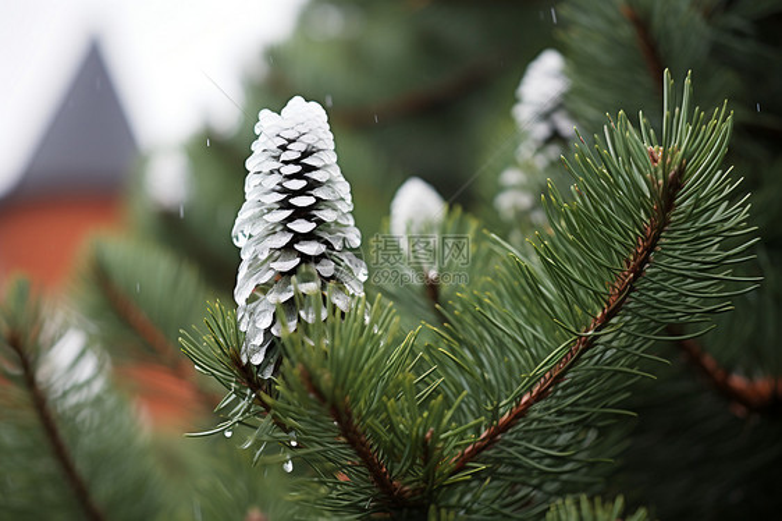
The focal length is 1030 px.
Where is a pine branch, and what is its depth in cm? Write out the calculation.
Pixel: (590, 332)
Edges: (459, 471), (679, 170)
Size in pixels = sqrt((679 - 459)**2 + (471 - 170)**2) = 373 px
Actual size ~ 12.9 cm
Depth = focal length * actual size / size in pixels = 1030 * 12.9 / 373 = 35.6 cm
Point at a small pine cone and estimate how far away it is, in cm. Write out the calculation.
Pixel: (291, 227)
Edges: (269, 375), (305, 102)
Size in pixels = sqrt((305 - 269)**2 + (375 - 102)**2) = 275 px
Actual size ~ 9.6 cm
Depth = focal length * actual size / size in pixels = 1030 * 9.6 / 275 = 36.0 cm
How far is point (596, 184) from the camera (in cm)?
34.9
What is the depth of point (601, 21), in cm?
49.8
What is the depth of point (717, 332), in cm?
46.6
